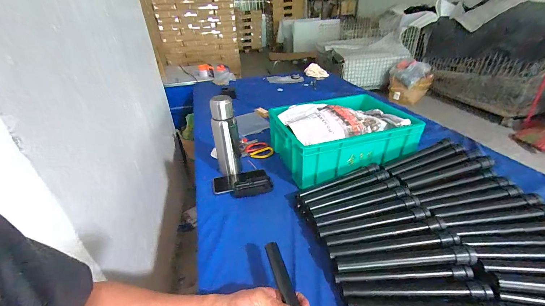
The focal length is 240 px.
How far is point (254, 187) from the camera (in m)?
0.68
